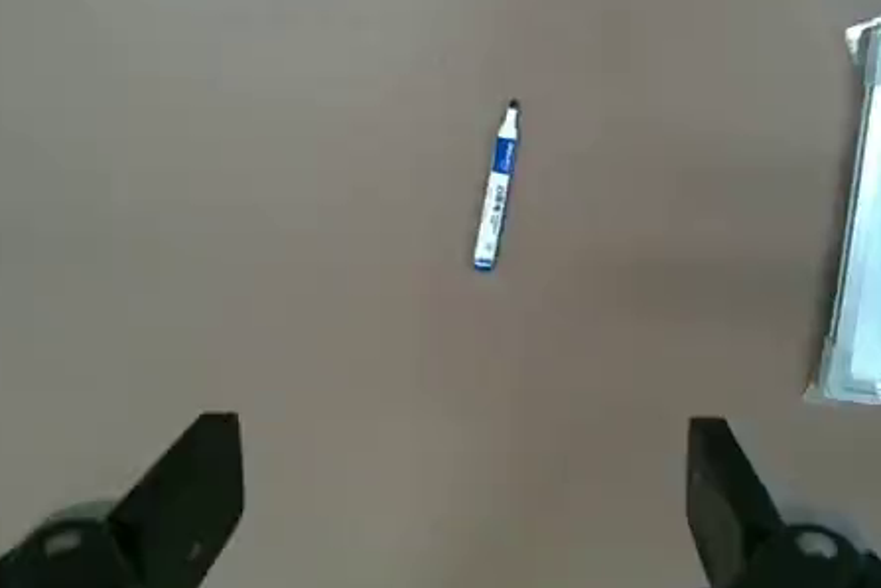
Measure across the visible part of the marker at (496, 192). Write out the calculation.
Physical size ≈ 13.3 cm
Endpoints: (482, 268), (514, 102)
Apparent size = sqrt((514 - 482)^2 + (268 - 102)^2) = 169 px
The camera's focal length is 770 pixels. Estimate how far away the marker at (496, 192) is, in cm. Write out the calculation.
Depth = focal length * physical size / apparent size = 770 * 13.3 / 169 = 60.6 cm
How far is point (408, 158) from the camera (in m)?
0.610
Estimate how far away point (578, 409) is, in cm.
63.0
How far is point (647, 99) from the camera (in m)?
0.597
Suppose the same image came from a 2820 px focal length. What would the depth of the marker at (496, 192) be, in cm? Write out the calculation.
Depth = focal length * physical size / apparent size = 2820 * 13.3 / 169 = 221.9 cm
